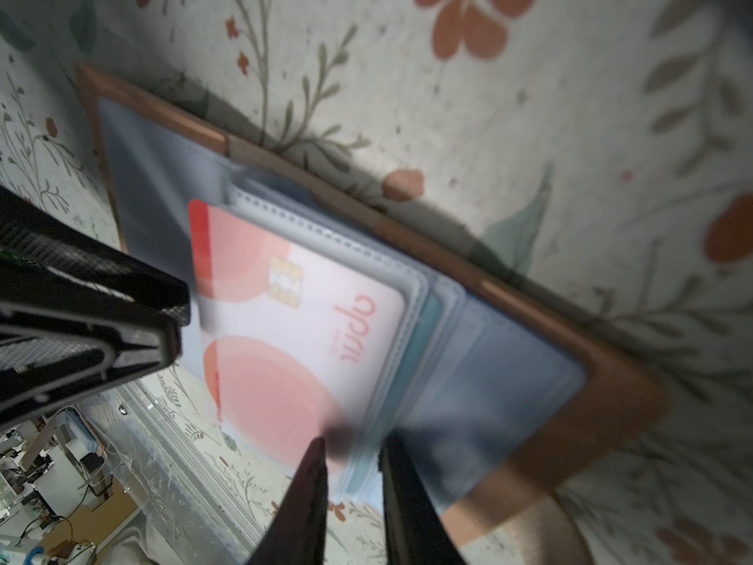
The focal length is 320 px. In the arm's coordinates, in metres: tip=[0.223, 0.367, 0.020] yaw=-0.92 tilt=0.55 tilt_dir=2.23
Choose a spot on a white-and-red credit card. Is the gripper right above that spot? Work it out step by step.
White-and-red credit card: pixel (304, 351)
Where the gripper would land: (354, 456)
Gap right in the image ~ -0.012 m
Gap up in the image ~ 0.033 m
Image right, in the arm's axes = (cos(yaw), sin(yaw)) = (cos(-0.92), sin(-0.92)) = (0.606, -0.796)
Image up, in the arm's axes = (-sin(yaw), cos(yaw)) = (0.796, 0.606)
Move = gap right * image right + gap up * image up = -0.012 * (0.606, -0.796) + 0.033 * (0.796, 0.606) = (0.019, 0.030) m
Goal = tip + move = (0.223, 0.367) + (0.019, 0.030) = (0.242, 0.397) m
Length of the move = sqrt(0.019**2 + 0.030**2) = 0.036 m
Lined up (within 0.02 m)? 0.036 >= 0.02, so no
